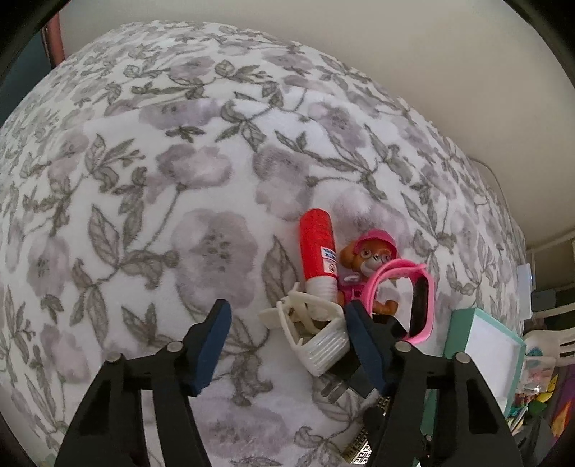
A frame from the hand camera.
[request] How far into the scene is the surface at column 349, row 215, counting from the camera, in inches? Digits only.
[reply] 6.7
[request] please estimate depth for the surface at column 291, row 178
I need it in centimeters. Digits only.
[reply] 16.7
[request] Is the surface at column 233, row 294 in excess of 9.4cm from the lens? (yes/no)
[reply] Yes
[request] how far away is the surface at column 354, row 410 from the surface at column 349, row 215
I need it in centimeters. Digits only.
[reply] 15.9
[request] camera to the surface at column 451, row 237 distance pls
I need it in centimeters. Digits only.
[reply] 20.6
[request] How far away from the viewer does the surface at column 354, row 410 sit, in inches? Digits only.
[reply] 5.3
